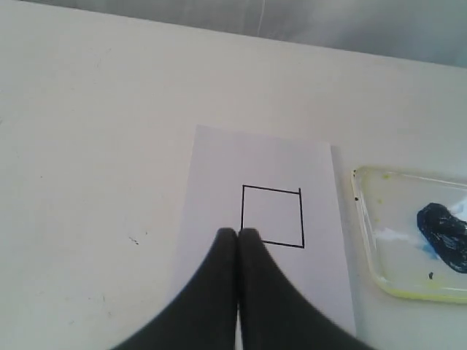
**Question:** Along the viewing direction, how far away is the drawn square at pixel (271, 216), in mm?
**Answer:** Approx. 474 mm.

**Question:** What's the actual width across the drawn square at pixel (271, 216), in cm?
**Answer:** Approx. 8.1 cm.

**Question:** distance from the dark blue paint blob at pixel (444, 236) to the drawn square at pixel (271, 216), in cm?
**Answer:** Approx. 23.8 cm.

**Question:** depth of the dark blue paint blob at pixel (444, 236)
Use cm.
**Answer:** Approx. 49.2 cm.

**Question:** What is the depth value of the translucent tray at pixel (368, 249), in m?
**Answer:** Approx. 0.467 m.

